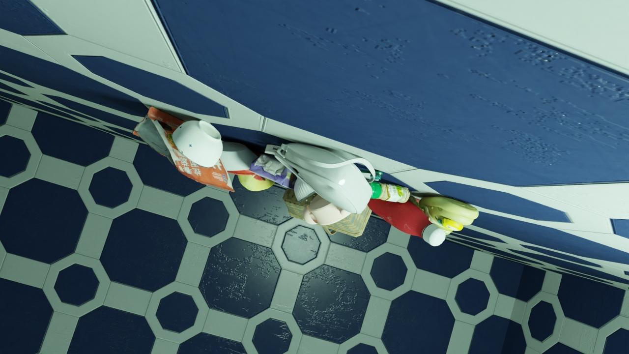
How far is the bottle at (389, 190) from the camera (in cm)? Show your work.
Edges: (371, 189), (410, 196)
Real size across the view ~ 8.9 cm
Size in pixels = sqrt((410 - 371)**2 + (196 - 189)**2) = 40 px
Focal length ~ 450 px
Depth = focal length * real size / size in pixels = 450 * 8.9 / 40 = 100.1 cm
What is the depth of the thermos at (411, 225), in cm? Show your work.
Edges: (371, 199), (440, 244)
Real size across the view ~ 19.7 cm
Size in pixels = sqrt((440 - 371)**2 + (244 - 199)**2) = 82 px
Depth = focal length * real size / size in pixels = 450 * 19.7 / 82 = 108.1 cm
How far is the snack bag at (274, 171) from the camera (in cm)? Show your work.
Edges: (252, 162), (294, 180)
Real size across the view ~ 11.8 cm
Size in pixels = sqrt((294 - 252)**2 + (180 - 162)**2) = 46 px
Depth = focal length * real size / size in pixels = 450 * 11.8 / 46 = 115.4 cm
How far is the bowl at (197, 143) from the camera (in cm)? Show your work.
Edges: (174, 143), (222, 143)
Real size across the view ~ 10.7 cm
Size in pixels = 222 - 174 = 48 px
Depth = focal length * real size / size in pixels = 450 * 10.7 / 48 = 100.3 cm
